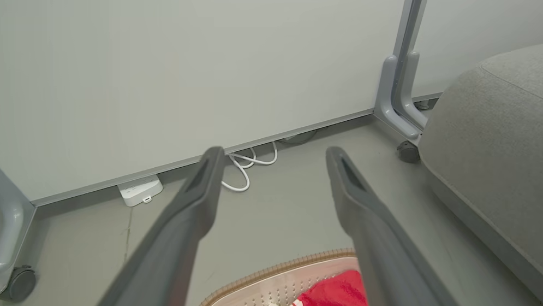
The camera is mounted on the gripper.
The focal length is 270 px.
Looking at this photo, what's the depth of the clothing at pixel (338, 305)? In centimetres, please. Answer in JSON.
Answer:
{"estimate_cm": 38.3}
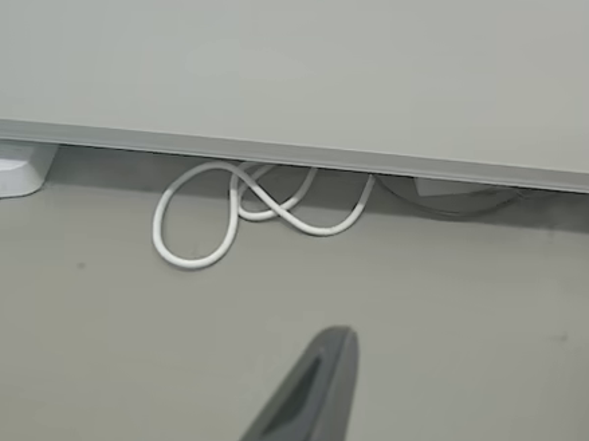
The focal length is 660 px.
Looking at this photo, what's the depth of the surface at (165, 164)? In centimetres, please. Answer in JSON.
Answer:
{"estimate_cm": 76.4}
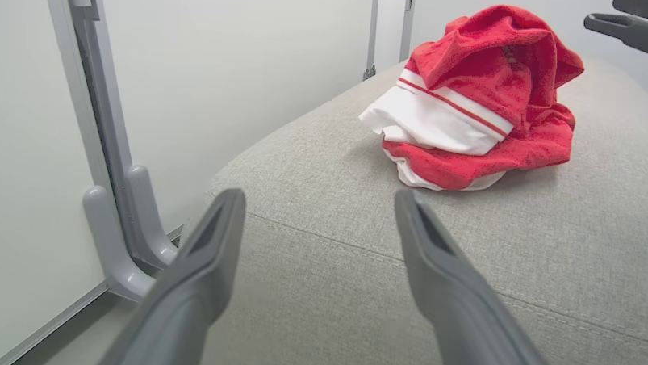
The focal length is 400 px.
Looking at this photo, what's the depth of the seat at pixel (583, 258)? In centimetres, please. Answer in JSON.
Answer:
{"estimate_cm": 27.6}
